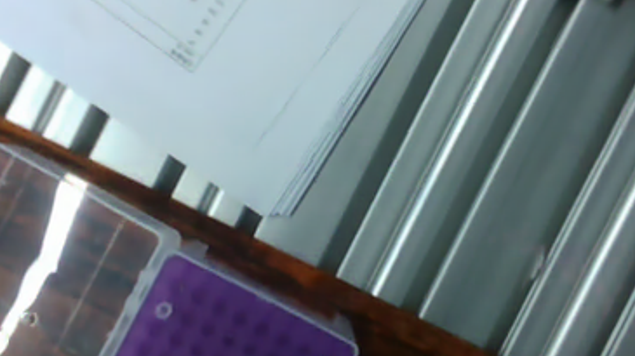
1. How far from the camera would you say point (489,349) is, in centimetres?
34.3
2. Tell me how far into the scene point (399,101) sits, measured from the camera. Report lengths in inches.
13.4
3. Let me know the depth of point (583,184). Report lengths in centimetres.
34.1
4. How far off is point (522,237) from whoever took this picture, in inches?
13.5
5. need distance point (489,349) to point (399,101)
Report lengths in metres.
0.115
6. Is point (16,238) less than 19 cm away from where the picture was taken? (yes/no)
no
